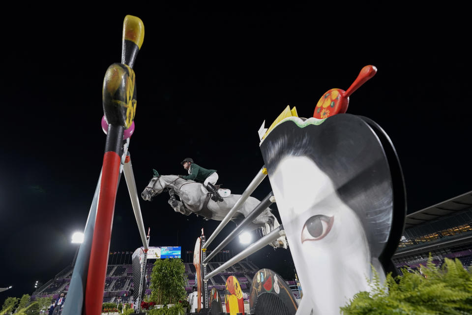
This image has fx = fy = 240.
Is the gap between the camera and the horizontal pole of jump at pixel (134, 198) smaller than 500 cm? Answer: Yep.
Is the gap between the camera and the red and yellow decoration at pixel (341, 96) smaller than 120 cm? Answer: Nope.
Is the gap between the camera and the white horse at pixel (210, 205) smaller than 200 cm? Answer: Nope.
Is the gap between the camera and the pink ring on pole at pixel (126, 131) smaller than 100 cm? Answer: Nope.
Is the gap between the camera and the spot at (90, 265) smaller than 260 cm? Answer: Yep.
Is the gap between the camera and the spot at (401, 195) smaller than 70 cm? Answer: Nope.
